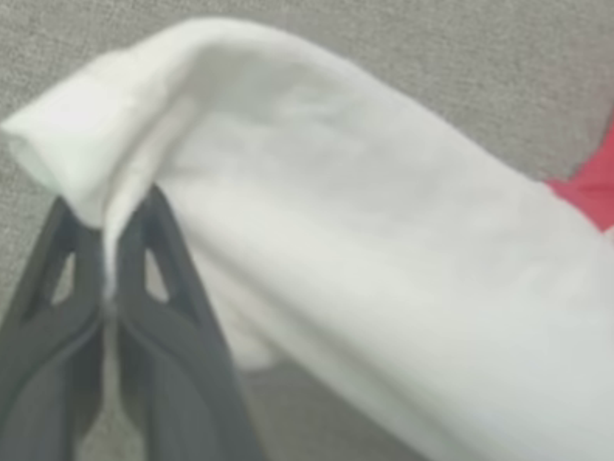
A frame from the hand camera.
Give the depth of the spot at (x=461, y=197) relative to the camera. [cm] Roughly is fine.

12 centimetres

Give the depth of the spot at (x=169, y=382) relative to the camera. [cm] Roughly is fine.

7 centimetres

Give the depth of the spot at (x=495, y=353) relative to the camera. [cm] Roughly is fine.

12 centimetres

Give the depth of the white sleeve @ (x=393, y=298) relative to the camera. [cm] Roughly is fine.

12 centimetres

Give the depth of the spot at (x=244, y=446) relative to the camera. [cm] Roughly is fine.

7 centimetres

